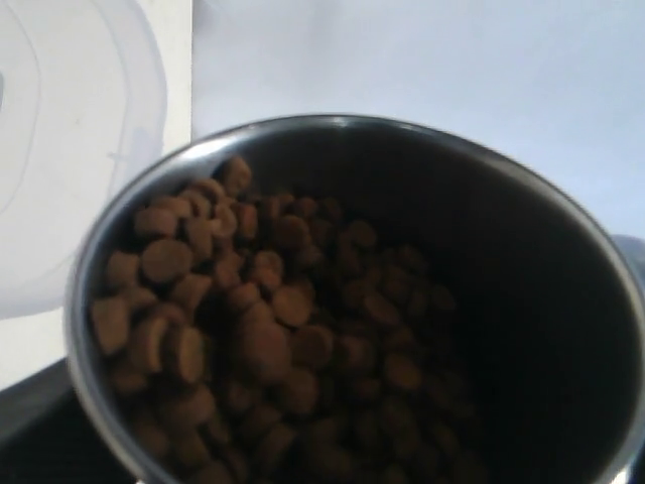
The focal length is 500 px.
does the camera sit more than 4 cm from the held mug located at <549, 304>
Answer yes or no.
Yes.
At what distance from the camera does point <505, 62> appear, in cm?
Point <505, 62> sits about 31.8 cm away.
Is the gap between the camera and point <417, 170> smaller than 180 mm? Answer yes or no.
Yes.
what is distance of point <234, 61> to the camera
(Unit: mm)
About 396 mm from the camera.
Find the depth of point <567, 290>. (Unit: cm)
The depth is 9.8 cm.
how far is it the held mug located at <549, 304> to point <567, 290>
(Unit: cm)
It's about 0.6 cm.
